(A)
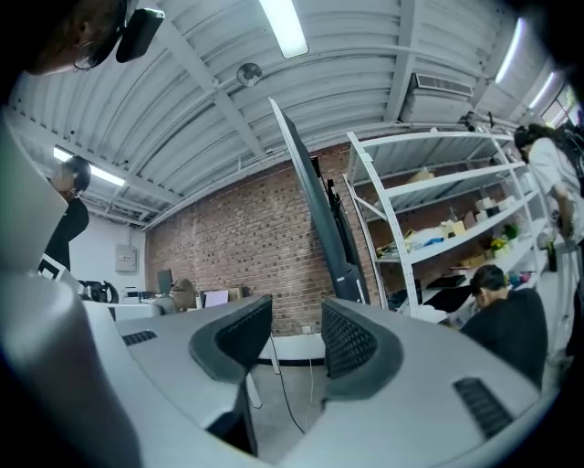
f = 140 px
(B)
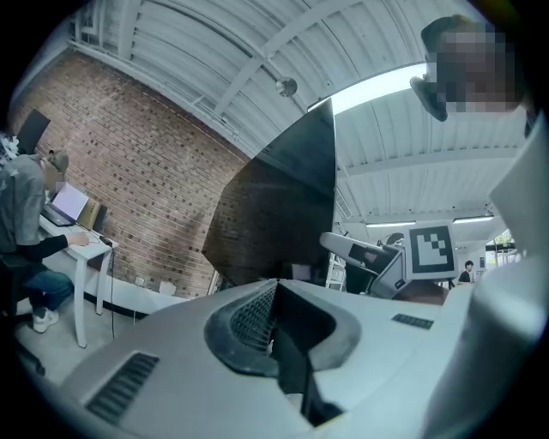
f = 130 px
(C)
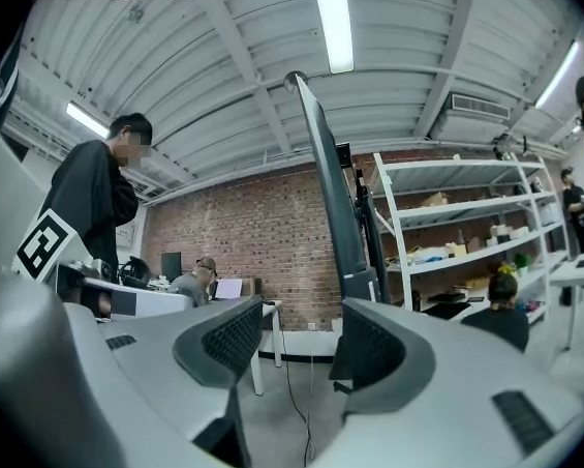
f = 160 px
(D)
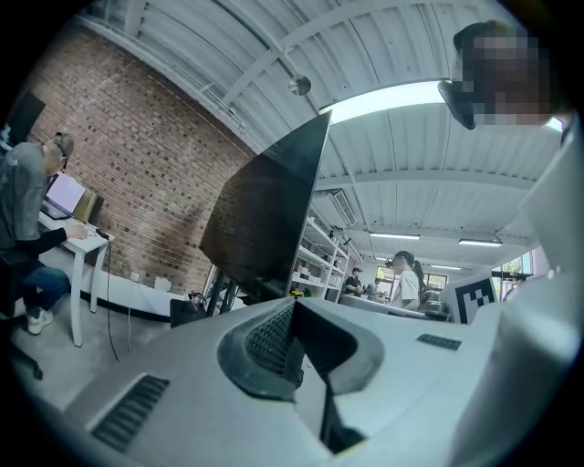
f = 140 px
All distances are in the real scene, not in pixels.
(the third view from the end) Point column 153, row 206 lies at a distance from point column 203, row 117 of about 125 cm.
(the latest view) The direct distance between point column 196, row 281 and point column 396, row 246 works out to 510 cm.
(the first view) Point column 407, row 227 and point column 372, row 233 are 40 cm apart.
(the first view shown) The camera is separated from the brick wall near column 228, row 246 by 169 cm.
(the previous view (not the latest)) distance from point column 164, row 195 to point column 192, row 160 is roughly 113 cm
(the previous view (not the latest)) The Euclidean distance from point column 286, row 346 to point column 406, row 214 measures 179 cm.
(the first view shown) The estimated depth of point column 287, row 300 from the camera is 135 cm.
